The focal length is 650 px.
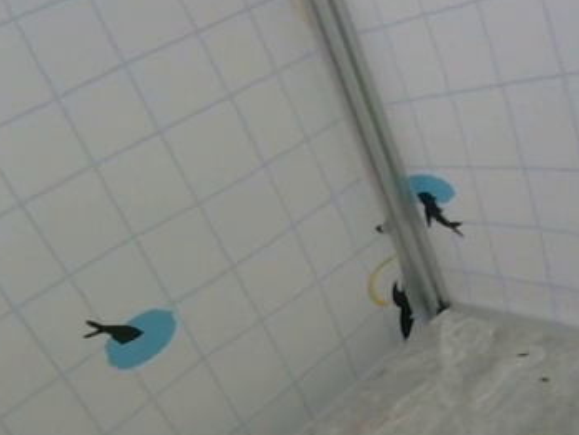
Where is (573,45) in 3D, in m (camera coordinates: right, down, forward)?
(0.254, -0.153, 0.586)

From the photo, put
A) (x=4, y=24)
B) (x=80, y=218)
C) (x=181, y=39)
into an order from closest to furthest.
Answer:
(x=4, y=24) < (x=80, y=218) < (x=181, y=39)

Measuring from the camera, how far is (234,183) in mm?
747

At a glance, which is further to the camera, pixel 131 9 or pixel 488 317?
pixel 488 317

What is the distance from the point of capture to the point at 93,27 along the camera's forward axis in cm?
65.2

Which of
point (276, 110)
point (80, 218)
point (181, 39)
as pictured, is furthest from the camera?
point (276, 110)

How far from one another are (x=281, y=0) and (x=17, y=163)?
34.7cm

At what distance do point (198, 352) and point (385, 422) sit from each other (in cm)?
22.5

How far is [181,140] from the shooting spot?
27.89 inches

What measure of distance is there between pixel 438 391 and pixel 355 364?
0.167m

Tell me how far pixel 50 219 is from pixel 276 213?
10.19 inches

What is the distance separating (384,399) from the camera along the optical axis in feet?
2.428

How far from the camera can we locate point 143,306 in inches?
27.33

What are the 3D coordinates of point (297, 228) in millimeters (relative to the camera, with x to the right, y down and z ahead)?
(10, 14, 799)

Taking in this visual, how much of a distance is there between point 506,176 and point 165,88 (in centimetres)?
38.2

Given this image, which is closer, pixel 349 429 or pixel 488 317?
pixel 349 429

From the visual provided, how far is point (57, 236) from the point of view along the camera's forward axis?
2.106 feet

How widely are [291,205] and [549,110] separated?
0.310 metres

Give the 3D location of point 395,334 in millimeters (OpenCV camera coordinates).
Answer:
(150, 166, 904)

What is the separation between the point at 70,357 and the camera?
0.653m

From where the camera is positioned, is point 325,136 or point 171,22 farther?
point 325,136

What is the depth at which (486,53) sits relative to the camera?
661mm

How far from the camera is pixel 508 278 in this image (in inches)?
31.33
